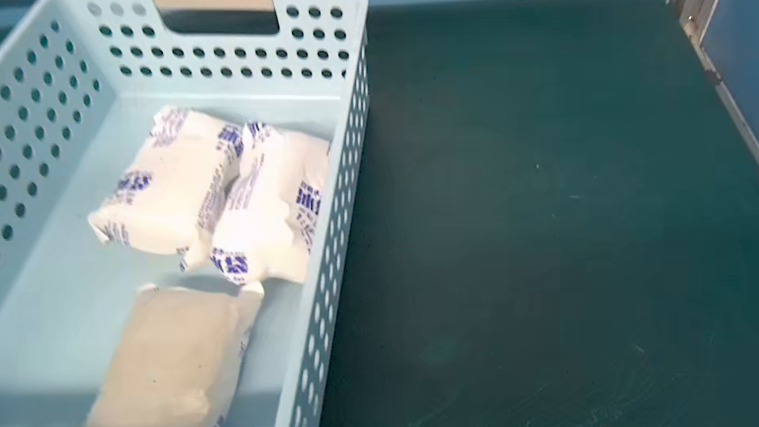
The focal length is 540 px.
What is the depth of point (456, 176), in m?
0.380
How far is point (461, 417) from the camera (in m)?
0.282
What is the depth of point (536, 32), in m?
0.483
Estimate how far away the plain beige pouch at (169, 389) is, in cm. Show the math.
True span ≈ 5.6 cm
Edges: (108, 371), (229, 407)
Span in pixels = √((229 - 108)² + (407 - 371)²) = 126 px
Distance = focal length · true span / span in pixels = 540 · 5.6 / 126 = 24.0 cm
